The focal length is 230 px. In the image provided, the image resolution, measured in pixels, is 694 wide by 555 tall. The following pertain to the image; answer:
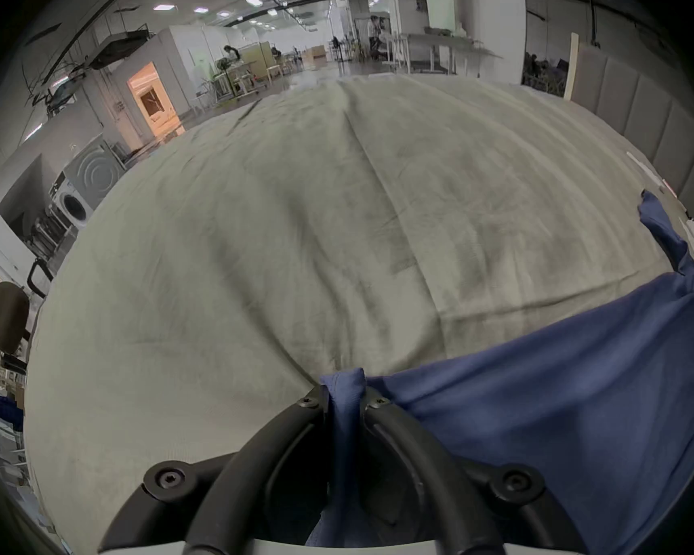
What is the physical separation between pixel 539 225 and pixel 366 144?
165 millimetres

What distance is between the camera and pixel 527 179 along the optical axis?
148 millimetres

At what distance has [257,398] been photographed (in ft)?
0.289

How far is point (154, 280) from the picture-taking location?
0.469ft

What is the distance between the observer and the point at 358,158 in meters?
0.183

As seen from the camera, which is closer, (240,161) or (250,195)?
(250,195)

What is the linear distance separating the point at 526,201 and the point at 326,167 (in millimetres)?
163

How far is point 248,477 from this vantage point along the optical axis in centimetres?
4.2

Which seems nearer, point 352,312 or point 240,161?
point 352,312

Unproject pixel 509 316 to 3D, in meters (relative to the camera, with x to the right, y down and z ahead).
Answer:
(0.079, 0.018, 0.092)

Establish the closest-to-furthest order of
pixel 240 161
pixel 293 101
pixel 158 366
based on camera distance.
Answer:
pixel 158 366 → pixel 240 161 → pixel 293 101

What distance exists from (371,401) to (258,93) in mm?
5286

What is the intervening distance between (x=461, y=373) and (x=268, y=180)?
201 mm

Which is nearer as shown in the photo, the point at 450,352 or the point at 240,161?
the point at 450,352

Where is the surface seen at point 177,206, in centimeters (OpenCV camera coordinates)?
(-18.9, -8.2, 20.4)

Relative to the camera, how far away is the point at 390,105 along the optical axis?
272mm

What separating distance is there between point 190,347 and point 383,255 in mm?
120

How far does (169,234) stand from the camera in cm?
17.5

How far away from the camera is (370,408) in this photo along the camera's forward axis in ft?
0.248

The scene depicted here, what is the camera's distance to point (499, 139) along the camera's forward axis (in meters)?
0.192

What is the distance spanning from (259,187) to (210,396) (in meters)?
0.165

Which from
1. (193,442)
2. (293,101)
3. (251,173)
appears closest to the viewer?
(193,442)

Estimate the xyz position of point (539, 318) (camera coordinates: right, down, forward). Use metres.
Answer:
(0.097, 0.019, 0.088)
